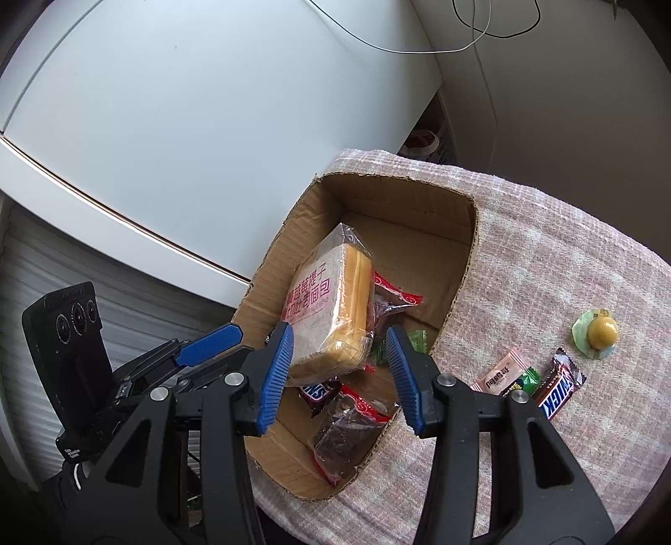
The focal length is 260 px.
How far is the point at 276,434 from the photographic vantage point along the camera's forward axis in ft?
0.687

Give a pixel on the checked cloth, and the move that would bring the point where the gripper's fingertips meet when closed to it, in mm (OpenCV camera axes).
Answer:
(545, 268), offset (174, -34, 36)

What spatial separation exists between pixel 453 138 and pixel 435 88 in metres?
0.213

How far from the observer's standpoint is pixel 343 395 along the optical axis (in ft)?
0.641

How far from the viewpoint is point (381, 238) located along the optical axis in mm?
255

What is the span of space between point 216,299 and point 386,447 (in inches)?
10.23

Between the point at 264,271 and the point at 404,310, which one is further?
the point at 264,271

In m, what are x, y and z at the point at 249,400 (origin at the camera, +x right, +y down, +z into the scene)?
(-0.027, 0.042, 0.070)

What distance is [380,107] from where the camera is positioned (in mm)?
383

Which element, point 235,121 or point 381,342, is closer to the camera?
point 381,342

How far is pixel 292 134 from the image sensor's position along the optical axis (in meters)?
0.298

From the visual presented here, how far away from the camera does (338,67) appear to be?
29.2cm

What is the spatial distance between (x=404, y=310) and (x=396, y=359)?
0.350 feet

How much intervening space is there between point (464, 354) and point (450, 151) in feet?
2.263

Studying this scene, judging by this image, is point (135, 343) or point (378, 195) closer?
point (378, 195)

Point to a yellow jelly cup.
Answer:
(598, 335)

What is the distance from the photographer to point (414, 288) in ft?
0.713

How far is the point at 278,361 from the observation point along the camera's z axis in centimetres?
9.3

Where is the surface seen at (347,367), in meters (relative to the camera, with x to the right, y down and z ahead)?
(0.007, 0.067, 0.162)

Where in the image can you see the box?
(461, 268)
